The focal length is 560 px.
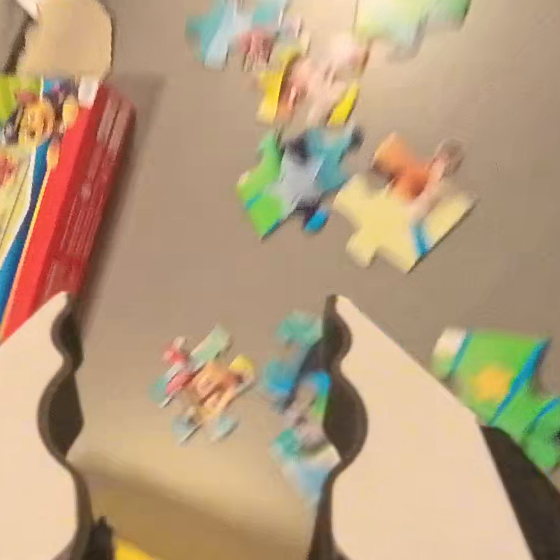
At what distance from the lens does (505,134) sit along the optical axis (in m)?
0.301

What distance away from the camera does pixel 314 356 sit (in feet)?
1.008

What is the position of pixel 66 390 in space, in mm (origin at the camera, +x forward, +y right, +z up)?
(96, -39, -21)

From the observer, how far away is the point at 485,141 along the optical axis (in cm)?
30.4

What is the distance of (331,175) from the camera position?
0.332m

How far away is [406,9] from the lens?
13.37 inches

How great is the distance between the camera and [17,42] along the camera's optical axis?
476mm

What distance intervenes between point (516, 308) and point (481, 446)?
0.202 metres

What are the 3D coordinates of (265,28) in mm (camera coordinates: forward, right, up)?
(375, -13, 150)

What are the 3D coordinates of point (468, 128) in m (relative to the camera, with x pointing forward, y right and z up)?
(0.309, 0.091, 0.071)

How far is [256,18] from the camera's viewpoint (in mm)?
380

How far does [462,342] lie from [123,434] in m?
0.208

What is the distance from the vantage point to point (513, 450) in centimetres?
9.0

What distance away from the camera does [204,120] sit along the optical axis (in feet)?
1.241

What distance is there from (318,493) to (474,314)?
118 millimetres
